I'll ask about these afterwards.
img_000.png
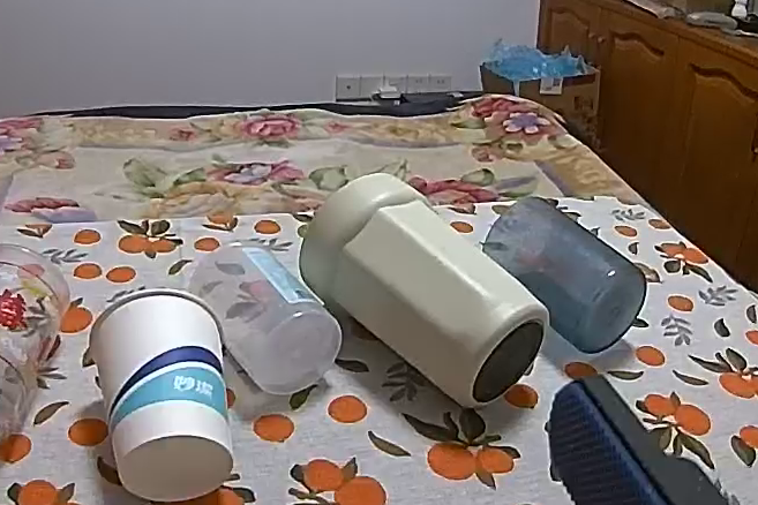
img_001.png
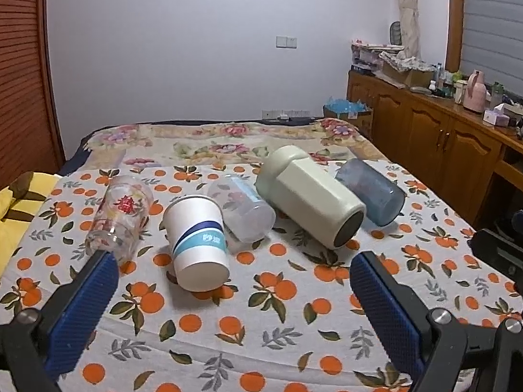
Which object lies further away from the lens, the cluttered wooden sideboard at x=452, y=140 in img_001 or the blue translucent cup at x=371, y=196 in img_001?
The cluttered wooden sideboard
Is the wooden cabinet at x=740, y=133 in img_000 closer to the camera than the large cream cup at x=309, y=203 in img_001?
No
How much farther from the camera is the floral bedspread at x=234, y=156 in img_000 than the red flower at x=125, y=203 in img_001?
106.6 cm
